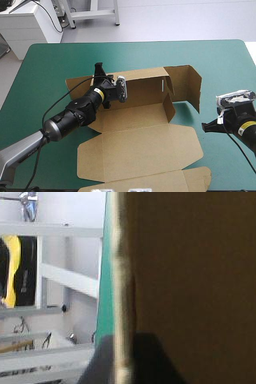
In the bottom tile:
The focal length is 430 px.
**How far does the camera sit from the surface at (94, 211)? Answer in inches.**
The camera is 103.8 inches from the surface at (94, 211).

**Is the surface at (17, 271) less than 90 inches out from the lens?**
no

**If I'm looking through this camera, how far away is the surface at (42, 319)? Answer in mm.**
Approximately 3664 millimetres.

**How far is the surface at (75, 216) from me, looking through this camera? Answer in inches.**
112.9 inches.

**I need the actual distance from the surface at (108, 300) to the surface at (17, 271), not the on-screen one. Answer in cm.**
Best guess: 295.0 centimetres.

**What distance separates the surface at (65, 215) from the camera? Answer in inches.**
Roughly 118.3 inches.

